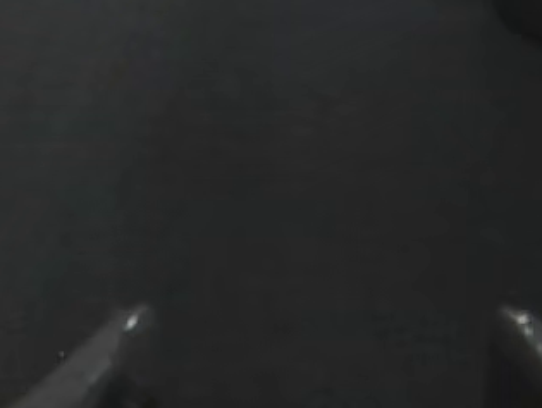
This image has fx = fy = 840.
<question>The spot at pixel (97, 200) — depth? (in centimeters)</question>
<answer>Roughly 36 centimeters.</answer>
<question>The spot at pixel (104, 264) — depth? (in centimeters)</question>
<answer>Roughly 34 centimeters.</answer>
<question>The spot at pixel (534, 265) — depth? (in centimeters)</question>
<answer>Roughly 34 centimeters.</answer>
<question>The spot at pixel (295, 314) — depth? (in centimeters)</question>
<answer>Roughly 33 centimeters.</answer>
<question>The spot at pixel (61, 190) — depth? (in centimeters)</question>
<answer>Roughly 37 centimeters.</answer>
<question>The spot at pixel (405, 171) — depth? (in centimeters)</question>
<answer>Roughly 37 centimeters.</answer>
